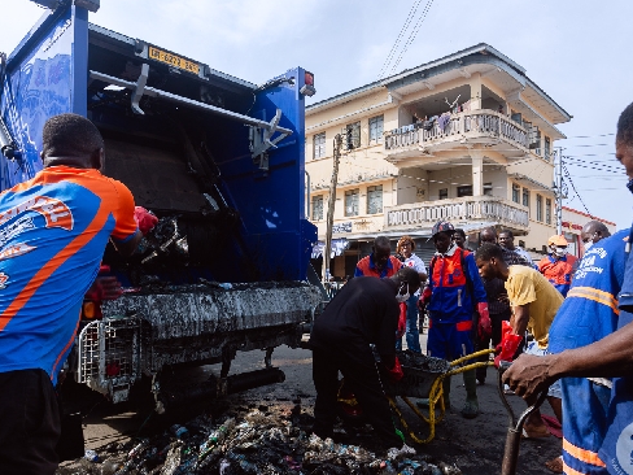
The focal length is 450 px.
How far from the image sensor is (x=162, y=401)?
108 inches

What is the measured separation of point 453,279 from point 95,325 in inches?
118

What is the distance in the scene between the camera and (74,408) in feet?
10.1

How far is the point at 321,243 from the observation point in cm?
1992

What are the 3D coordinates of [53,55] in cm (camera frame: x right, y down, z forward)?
(-179, -124, 310)

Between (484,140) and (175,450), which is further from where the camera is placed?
(484,140)

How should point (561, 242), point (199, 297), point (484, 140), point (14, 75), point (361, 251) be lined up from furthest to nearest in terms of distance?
point (361, 251)
point (484, 140)
point (561, 242)
point (14, 75)
point (199, 297)

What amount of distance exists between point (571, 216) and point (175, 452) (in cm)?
2693

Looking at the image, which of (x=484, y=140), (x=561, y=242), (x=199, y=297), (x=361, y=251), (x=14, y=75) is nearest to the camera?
(x=199, y=297)

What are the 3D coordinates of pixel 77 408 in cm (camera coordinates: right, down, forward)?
(-166, 118, 311)

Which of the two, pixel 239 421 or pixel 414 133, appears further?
pixel 414 133

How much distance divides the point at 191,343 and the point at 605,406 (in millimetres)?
2301

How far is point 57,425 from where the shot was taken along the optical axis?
1392mm

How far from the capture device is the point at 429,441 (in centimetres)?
325

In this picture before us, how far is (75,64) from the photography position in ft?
9.35

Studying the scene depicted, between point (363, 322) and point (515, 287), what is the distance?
1032 mm

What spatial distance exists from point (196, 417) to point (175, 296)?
3.26ft

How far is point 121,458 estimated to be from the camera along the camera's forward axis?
281 centimetres

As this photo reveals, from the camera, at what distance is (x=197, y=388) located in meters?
2.98

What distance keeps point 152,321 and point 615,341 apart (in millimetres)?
2363

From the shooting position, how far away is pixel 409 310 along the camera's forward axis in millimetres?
6106

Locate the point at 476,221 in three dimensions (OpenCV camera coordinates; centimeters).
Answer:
(558, -56, 1577)

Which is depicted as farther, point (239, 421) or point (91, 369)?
point (239, 421)
